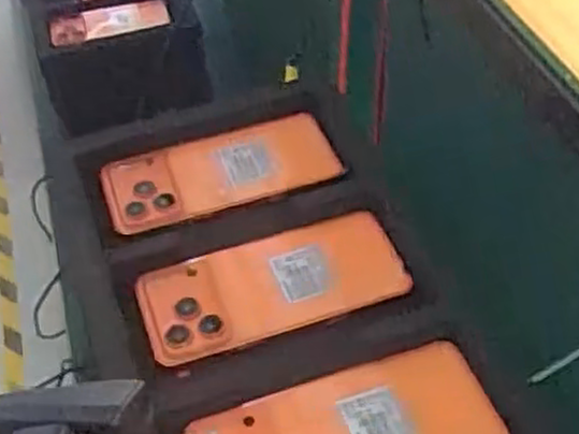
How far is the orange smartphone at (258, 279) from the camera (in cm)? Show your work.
Edge pixels: (144, 326), (396, 248)
Physical span across the view ≈ 16.5 cm
Span in the image = sqrt((396 - 144)^2 + (326 - 248)^2) = 264 px
Focal length ≈ 800 px
Distance from the camera = focal length * physical span / span in the image = 800 * 16.5 / 264 = 50.0 cm
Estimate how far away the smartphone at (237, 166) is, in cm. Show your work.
Edge pixels: (106, 204), (330, 143)
Physical span across the view ≈ 16.6 cm
Span in the image = sqrt((330 - 106)^2 + (204 - 143)^2) = 232 px
Distance from the camera = focal length * physical span / span in the image = 800 * 16.6 / 232 = 57.2 cm
